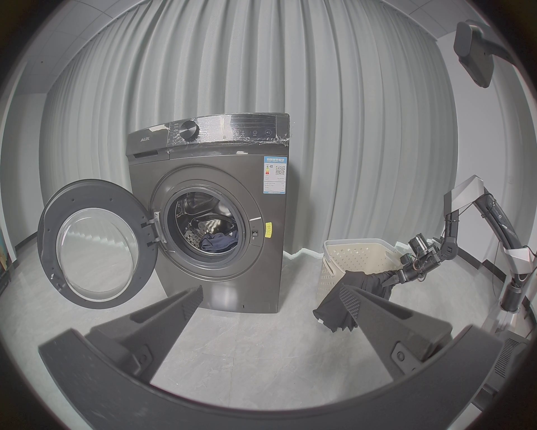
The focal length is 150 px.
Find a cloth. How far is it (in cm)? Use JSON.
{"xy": [332, 312], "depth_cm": 46.7}
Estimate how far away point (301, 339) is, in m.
0.512
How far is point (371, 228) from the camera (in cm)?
112.9
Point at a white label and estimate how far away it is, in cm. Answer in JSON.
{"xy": [275, 169], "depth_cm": 41.4}
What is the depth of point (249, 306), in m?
0.615
